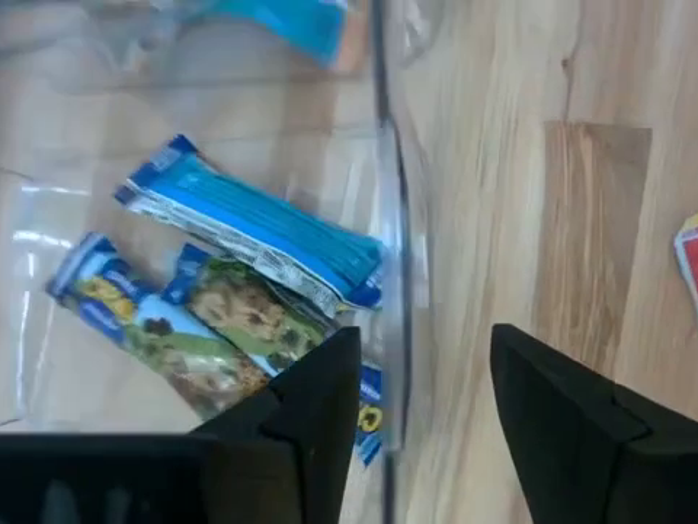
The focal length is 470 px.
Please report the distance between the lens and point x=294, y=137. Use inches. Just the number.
8.7
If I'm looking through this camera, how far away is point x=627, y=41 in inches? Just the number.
6.9
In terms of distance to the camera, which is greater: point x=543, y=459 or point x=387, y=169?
point x=387, y=169
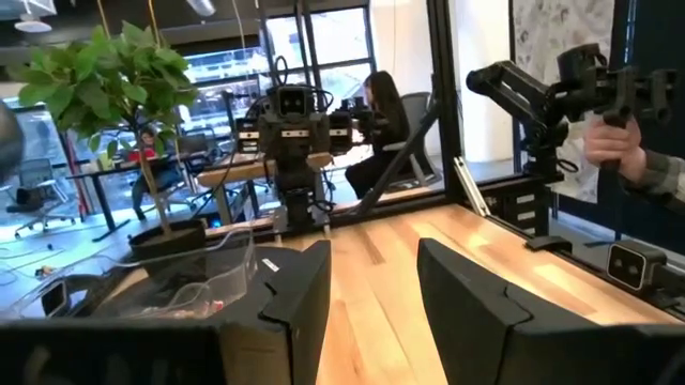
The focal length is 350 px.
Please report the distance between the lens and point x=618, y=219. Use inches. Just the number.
86.5
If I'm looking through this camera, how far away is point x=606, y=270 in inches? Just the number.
16.6
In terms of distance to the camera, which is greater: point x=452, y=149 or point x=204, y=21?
point x=204, y=21
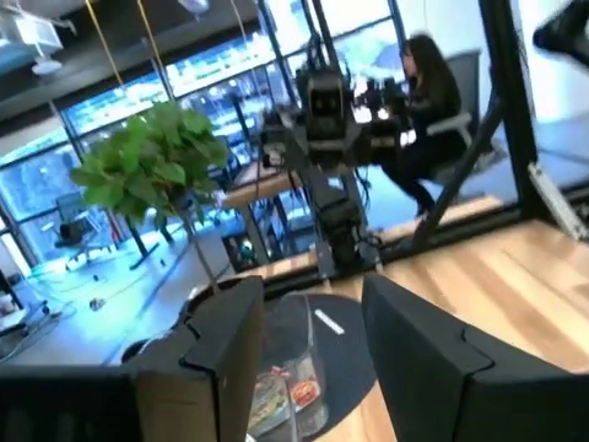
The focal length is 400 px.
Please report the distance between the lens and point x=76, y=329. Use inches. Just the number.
127.6
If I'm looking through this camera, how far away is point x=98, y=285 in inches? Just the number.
162.4
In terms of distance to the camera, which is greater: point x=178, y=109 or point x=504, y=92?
point x=504, y=92
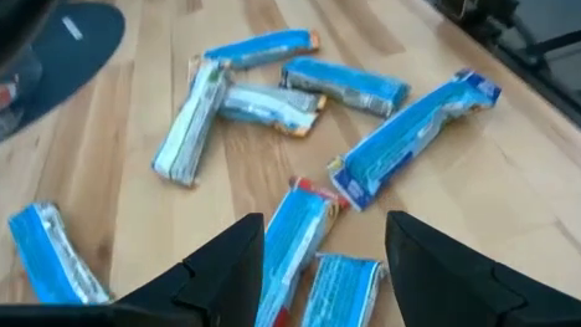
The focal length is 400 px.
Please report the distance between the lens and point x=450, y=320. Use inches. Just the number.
2.8
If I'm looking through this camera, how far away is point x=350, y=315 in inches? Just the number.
7.4
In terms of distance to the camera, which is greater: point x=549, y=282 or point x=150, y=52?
point x=150, y=52
